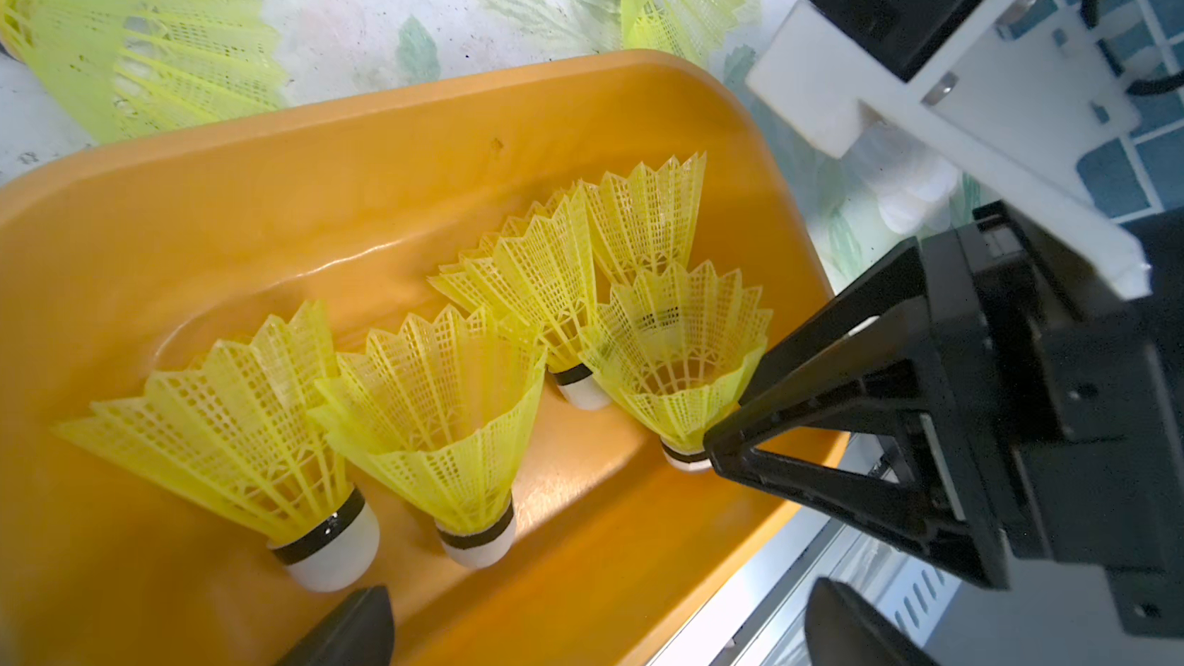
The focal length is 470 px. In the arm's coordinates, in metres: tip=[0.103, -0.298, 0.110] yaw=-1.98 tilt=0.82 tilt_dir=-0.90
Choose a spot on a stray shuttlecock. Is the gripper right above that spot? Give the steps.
Stray shuttlecock: at (676, 338)
Spot straight below the gripper: (503, 530)
Offset right in the picture ≈ 0.065 m
Offset up in the picture ≈ 0.063 m
Picture right, in the arm's axes = (cos(yaw), sin(yaw)) = (cos(-1.98), sin(-1.98)) = (-0.398, -0.917)
Picture up, in the arm's axes = (-sin(yaw), cos(yaw)) = (0.917, -0.398)
Move = offset right × picture right + offset up × picture up = 0.065 × (-0.398, -0.917) + 0.063 × (0.917, -0.398) = (0.032, -0.085) m
Goal = tip + move = (0.103, -0.298) + (0.032, -0.085) = (0.135, -0.383) m
Distance to move = √(0.032² + (-0.085)²) = 0.091 m
Lined up (within 0.02 m)? 0.091 ≥ 0.02, so no
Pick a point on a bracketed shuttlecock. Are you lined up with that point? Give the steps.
Bracketed shuttlecock: at (643, 208)
Spot straight below the gripper: (503, 530)
Offset right in the picture ≈ 0.042 m
Offset up in the picture ≈ 0.104 m
Picture right, in the arm's axes = (cos(yaw), sin(yaw)) = (cos(-1.98), sin(-1.98)) = (-0.398, -0.917)
Picture up, in the arm's axes = (-sin(yaw), cos(yaw)) = (0.917, -0.398)
Move = offset right × picture right + offset up × picture up = 0.042 × (-0.398, -0.917) + 0.104 × (0.917, -0.398) = (0.079, -0.080) m
Goal = tip + move = (0.103, -0.298) + (0.079, -0.080) = (0.182, -0.378) m
Distance to move = √(0.079² + (-0.080)²) = 0.112 m
Lined up (within 0.02 m)? 0.112 ≥ 0.02, so no
